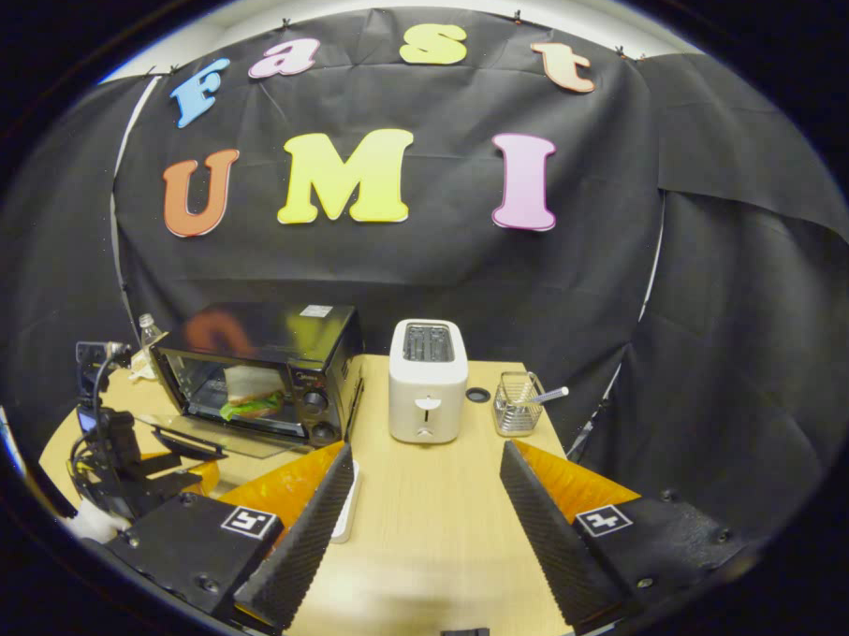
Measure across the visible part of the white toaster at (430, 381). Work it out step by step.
Real size: about 10.5 cm
Edge pixels: (388, 381), (465, 381)
Size in pixels = 465 - 388 = 77 px
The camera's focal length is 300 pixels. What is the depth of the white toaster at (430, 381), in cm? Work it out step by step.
Distance from the camera = focal length * real size / size in pixels = 300 * 10.5 / 77 = 40.9 cm
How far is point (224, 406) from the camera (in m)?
0.44
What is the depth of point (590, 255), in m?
0.66
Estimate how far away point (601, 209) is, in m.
0.60
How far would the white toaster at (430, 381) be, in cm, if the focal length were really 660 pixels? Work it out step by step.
Distance from the camera = focal length * real size / size in pixels = 660 * 10.5 / 77 = 90.0 cm
